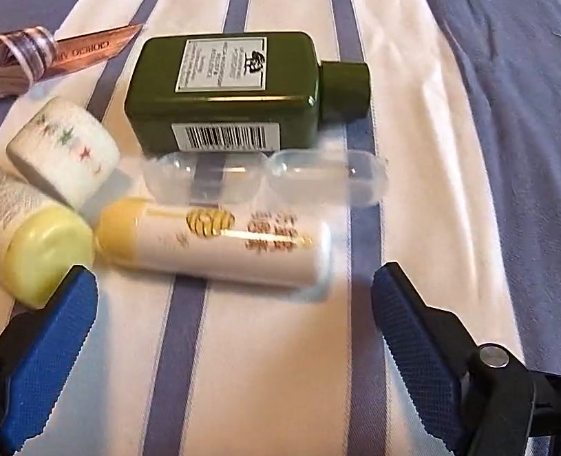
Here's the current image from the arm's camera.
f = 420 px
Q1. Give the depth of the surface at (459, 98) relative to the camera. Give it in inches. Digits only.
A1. 6.1

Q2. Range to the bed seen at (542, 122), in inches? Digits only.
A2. 5.9

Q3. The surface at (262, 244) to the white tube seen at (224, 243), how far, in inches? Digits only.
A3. 0.4

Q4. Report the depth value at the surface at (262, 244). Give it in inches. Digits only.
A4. 4.3

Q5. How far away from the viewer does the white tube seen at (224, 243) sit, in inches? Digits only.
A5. 4.4

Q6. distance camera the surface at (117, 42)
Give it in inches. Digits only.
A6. 7.0

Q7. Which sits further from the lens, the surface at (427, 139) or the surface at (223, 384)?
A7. surface at (427, 139)

